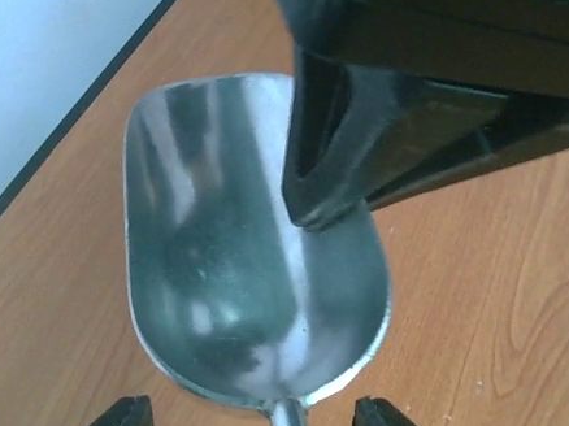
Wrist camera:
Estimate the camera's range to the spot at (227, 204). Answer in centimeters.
16.0
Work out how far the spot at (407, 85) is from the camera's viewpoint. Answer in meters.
0.076
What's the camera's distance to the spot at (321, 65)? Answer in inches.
4.5
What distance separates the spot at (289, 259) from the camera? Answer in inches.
5.6
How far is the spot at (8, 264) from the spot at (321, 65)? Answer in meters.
0.348
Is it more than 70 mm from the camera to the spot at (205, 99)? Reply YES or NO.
YES
